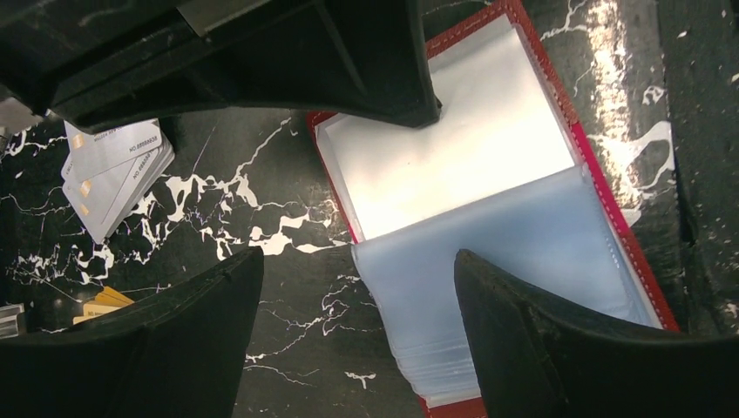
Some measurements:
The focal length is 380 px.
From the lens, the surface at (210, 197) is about 21.7 centimetres away.
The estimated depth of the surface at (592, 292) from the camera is 13.5 centimetres.
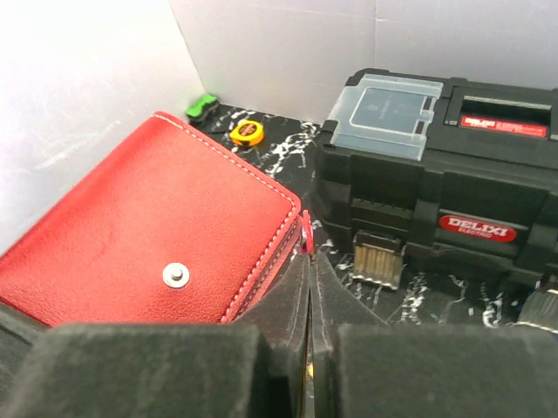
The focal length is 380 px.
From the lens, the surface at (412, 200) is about 41.4 centimetres away.
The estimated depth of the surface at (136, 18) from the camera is 68.6 centimetres.
